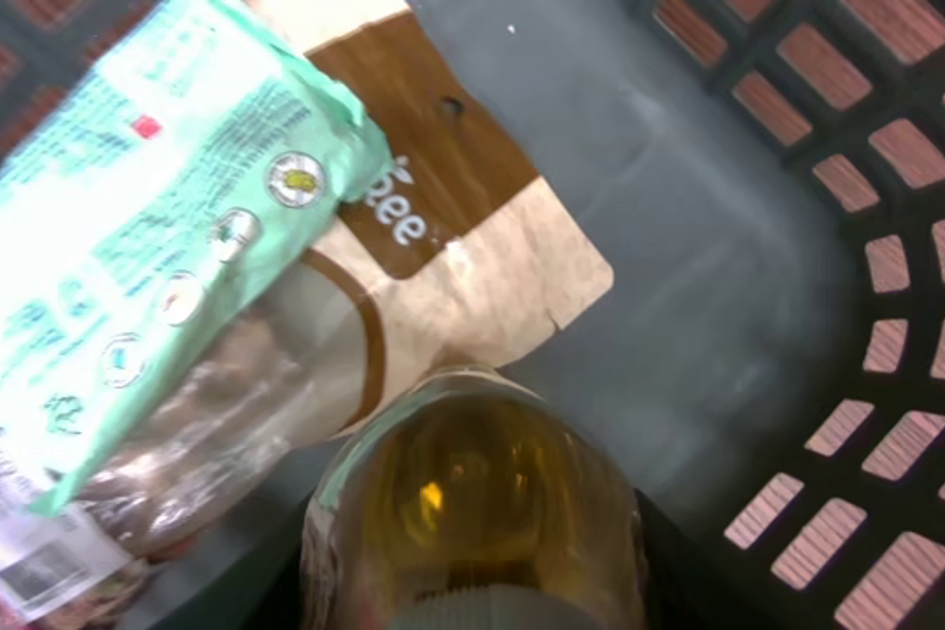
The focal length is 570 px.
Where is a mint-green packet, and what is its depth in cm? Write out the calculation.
Pixel: (111, 228)
Endpoints: (27, 142), (220, 329)
Size in pixels = sqrt((220 - 27)^2 + (329 - 142)^2) = 269 px
Actual size: about 6.3 cm
Depth = focal length * actual size / size in pixels = 570 * 6.3 / 269 = 13.3 cm
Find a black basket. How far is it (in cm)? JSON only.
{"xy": [898, 350], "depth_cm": 16.2}
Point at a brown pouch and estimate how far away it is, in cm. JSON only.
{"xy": [462, 228], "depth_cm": 17.0}
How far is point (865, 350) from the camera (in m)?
0.174
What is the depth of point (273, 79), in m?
0.134
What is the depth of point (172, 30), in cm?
13.9
